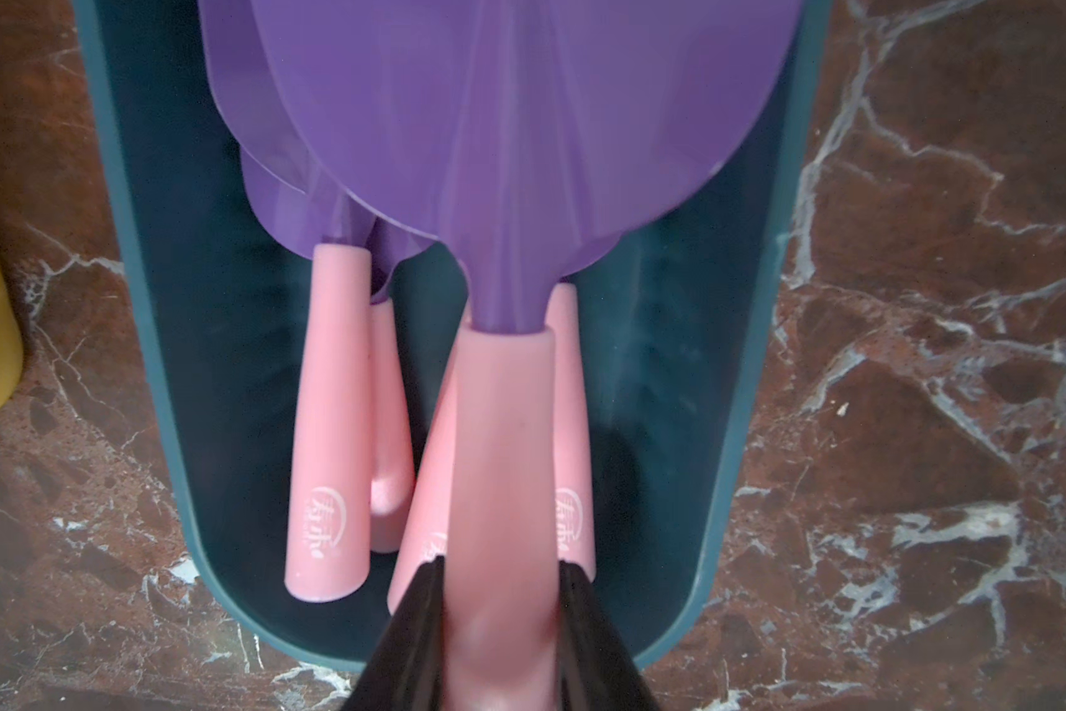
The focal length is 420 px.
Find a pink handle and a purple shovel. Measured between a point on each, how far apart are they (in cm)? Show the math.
Pink handle: at (333, 424), depth ≈ 12.7 cm
Purple shovel: at (520, 106), depth ≈ 6.2 cm
Gap across the image ≈ 7.7 cm
Depth gap = 12.7 - 6.2 = 6.5 cm
Distance = √(gap across the image² + depth gap²) = √(7.7² + 6.5²) = 10.1 cm
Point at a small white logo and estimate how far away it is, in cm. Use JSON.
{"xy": [325, 518], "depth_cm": 12.7}
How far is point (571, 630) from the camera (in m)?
0.071
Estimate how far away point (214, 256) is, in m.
0.133
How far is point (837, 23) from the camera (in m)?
0.141
